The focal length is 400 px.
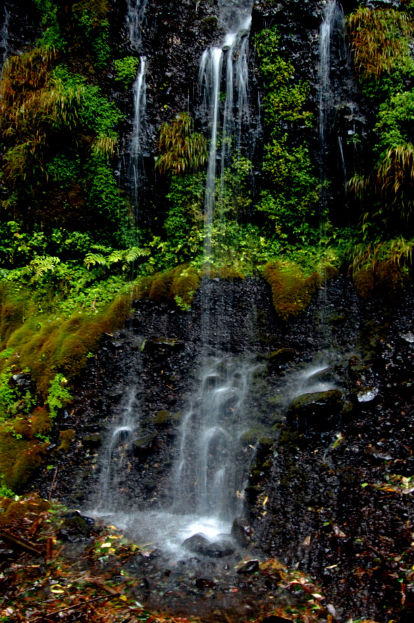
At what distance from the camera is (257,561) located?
4.41m

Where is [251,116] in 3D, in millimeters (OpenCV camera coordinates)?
(956, -4172, 8672)

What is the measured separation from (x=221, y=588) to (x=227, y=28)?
1143 cm

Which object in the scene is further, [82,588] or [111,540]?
[111,540]

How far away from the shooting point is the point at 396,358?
5365 millimetres

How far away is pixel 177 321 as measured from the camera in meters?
7.66

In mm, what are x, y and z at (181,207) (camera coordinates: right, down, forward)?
(-555, -2246, 8721)

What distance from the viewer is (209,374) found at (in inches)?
274

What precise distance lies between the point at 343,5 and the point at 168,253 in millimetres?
6068

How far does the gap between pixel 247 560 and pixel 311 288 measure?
4558 mm

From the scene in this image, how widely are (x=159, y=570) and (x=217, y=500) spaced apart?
54.4 inches

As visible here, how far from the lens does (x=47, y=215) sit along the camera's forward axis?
28.8 feet

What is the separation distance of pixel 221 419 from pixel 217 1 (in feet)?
34.4

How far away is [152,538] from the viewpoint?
203 inches

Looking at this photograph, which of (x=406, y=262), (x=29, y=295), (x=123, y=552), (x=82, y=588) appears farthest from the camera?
(x=29, y=295)

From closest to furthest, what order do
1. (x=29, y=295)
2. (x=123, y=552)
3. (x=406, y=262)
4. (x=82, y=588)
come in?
(x=82, y=588)
(x=123, y=552)
(x=406, y=262)
(x=29, y=295)

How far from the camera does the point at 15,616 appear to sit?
11.5 ft

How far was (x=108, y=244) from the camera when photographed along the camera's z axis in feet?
29.3

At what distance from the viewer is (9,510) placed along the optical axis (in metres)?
5.36

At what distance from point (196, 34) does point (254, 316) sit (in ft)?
22.8

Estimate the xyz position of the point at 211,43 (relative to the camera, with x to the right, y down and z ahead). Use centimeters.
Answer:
(11, -624, 950)

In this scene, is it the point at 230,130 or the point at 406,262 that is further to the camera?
the point at 230,130

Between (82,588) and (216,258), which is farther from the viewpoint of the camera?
(216,258)
